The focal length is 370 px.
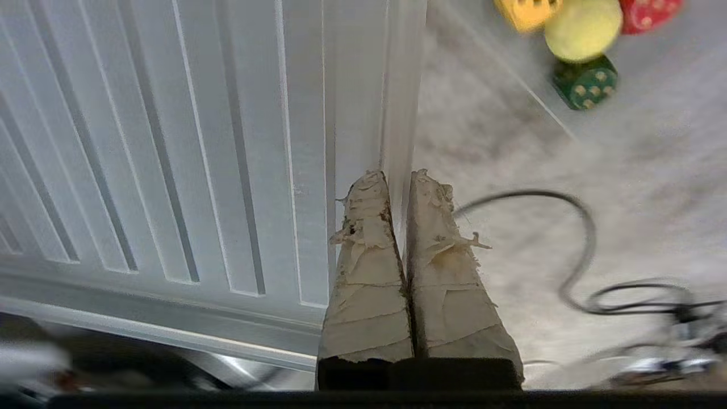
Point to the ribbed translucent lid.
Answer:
(170, 142)

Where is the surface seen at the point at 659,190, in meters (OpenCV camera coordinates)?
(0.409, -0.023, 0.504)

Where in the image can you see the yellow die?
[527,11]

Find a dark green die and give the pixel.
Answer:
[585,83]

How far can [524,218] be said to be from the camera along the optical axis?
1.802 feet

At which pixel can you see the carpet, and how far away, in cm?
(510, 170), 49.5 cm

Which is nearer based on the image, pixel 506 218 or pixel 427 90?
pixel 427 90

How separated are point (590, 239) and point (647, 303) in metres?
0.245

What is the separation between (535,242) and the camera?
1.913 ft

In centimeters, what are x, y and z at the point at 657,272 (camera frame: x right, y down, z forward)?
(50.3, 11.2, 62.5)

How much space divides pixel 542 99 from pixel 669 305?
551mm

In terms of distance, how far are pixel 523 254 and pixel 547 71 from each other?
0.987 feet

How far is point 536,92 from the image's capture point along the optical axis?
42.6 centimetres

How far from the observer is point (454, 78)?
0.415m

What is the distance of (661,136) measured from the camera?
446 millimetres

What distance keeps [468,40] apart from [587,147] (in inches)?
8.55

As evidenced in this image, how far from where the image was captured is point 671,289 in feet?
2.154

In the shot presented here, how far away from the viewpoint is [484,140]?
0.466 meters

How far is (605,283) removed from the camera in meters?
0.649

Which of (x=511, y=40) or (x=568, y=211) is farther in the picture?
(x=568, y=211)

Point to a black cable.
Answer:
[590, 232]

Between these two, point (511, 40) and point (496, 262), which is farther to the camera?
point (496, 262)
